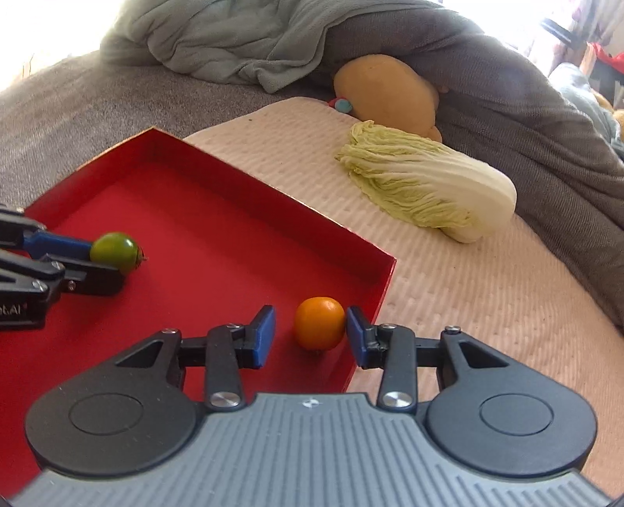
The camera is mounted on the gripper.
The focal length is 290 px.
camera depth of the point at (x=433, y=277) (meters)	0.232
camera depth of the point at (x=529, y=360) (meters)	0.193
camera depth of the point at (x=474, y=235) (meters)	0.260
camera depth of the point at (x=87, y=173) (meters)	0.180
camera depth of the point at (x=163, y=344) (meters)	0.078
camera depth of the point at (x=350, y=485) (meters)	0.035
